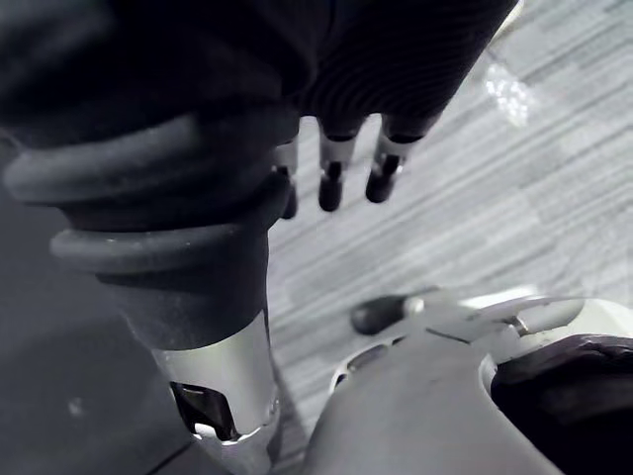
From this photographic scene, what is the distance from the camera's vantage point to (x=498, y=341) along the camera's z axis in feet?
0.47

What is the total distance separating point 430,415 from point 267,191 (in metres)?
0.07

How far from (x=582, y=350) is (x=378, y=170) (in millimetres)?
133

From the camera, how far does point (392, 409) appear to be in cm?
8.6

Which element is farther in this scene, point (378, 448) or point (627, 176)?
point (627, 176)

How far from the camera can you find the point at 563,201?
1.690ft

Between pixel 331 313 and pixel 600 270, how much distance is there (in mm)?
457

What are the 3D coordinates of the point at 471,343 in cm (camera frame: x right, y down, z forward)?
(7.6, 4.4, 13.8)

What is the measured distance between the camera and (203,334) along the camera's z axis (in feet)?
0.21

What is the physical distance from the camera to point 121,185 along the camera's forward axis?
44 mm

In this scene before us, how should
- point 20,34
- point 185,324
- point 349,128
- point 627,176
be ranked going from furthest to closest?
point 627,176
point 349,128
point 185,324
point 20,34

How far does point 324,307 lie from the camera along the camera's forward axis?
58.4 centimetres

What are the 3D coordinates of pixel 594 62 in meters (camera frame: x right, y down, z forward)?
(0.533, -0.346, 0.534)

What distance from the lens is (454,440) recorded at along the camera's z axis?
0.07m

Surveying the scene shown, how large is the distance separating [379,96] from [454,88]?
21 mm

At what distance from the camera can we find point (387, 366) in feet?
0.38

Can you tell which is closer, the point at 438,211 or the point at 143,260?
the point at 143,260

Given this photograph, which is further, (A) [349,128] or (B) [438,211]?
(B) [438,211]

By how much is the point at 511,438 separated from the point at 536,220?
0.59m

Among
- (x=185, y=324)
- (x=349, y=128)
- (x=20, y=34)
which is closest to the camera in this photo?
(x=20, y=34)

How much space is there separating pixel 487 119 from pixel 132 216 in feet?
2.23

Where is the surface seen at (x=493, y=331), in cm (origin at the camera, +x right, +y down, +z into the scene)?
(9.4, 4.1, 15.0)

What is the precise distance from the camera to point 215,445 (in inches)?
3.42
